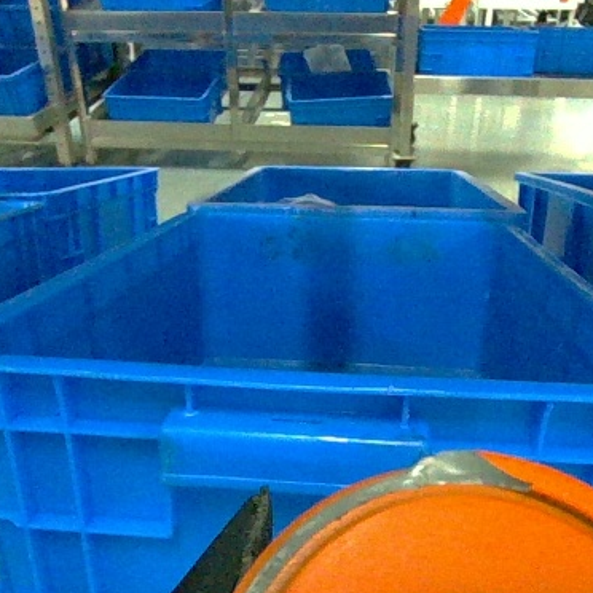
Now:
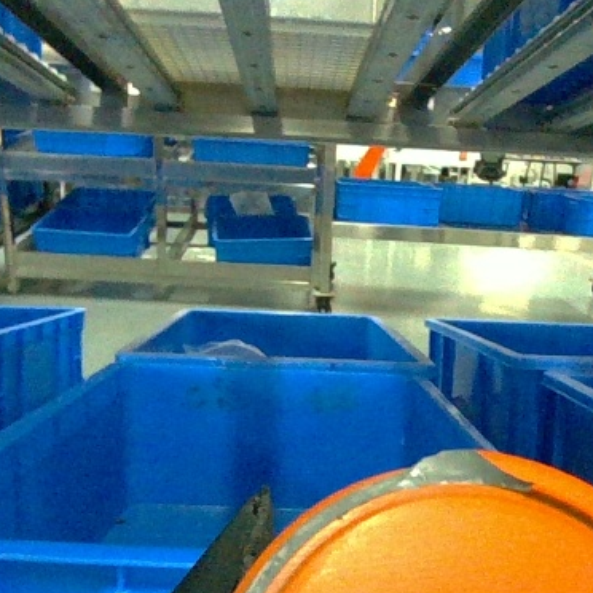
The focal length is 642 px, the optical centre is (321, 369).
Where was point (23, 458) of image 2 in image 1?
[95, 296]
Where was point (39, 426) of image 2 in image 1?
[110, 266]
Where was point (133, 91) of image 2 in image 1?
out of view
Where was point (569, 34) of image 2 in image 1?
out of view
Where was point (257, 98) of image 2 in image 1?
out of view
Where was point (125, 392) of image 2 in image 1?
[197, 241]
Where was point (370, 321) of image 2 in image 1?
[454, 175]
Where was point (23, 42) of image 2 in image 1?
out of view
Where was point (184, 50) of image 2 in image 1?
out of view
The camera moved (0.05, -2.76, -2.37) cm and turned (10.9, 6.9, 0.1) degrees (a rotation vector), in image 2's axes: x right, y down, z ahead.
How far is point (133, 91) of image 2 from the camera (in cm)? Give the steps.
Same point in image 1: out of view, so can't triangulate
Depth by eye ≈ 98.1 cm
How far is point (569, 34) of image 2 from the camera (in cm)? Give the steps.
Same point in image 1: out of view, so can't triangulate
Depth by eye ≈ 56.4 cm
